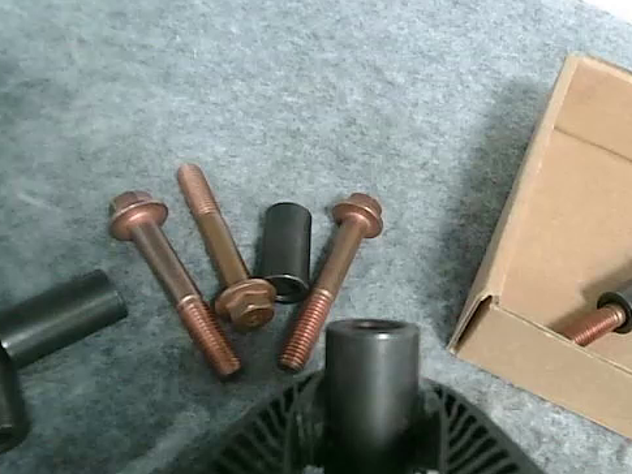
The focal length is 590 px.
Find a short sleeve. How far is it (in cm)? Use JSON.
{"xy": [283, 248], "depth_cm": 20.1}
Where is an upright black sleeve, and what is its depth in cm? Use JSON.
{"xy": [372, 345], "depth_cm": 11.3}
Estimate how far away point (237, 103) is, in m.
0.25
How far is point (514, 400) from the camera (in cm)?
20.4
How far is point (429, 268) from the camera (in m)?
0.23
